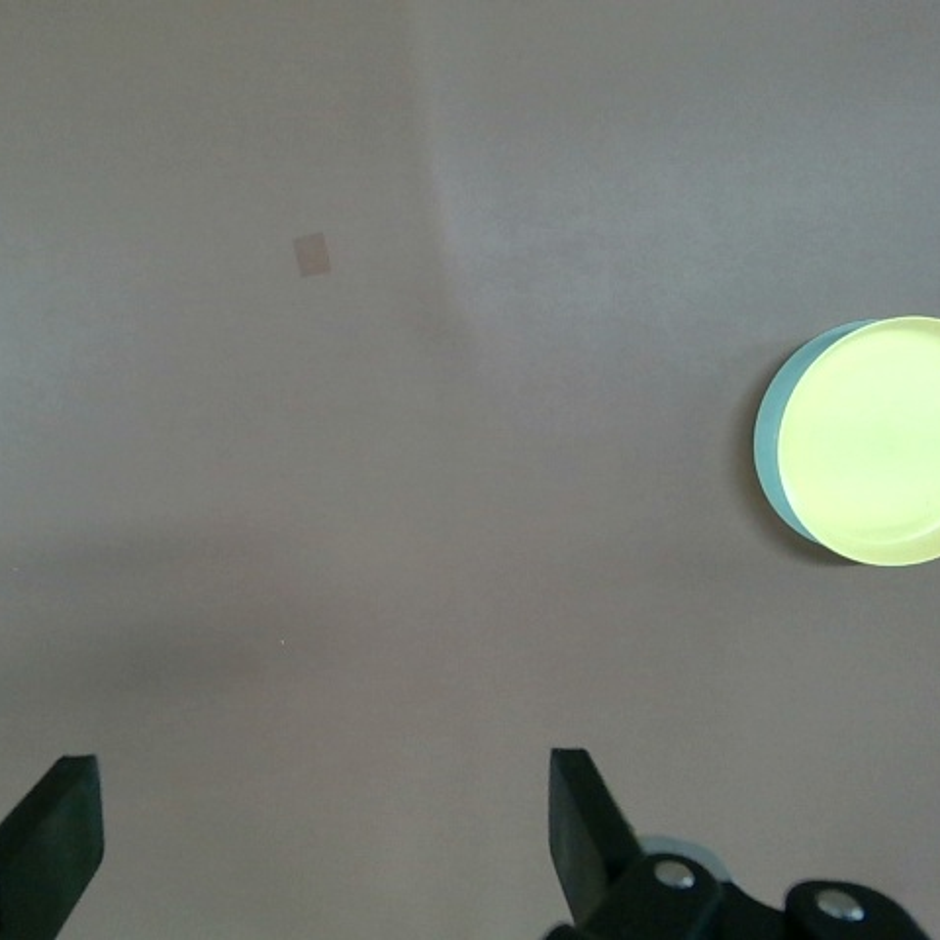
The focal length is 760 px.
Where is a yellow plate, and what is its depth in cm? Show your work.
Pixel: (890, 420)
Edge pixels: (887, 320), (887, 564)
Span in the image = 564 - 320 = 244 px
Real span ≈ 18.6 cm
Depth = focal length * real span / span in the image = 760 * 18.6 / 244 = 57.9 cm
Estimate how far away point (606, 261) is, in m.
0.571
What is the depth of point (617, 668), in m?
0.616
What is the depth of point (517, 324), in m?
0.578
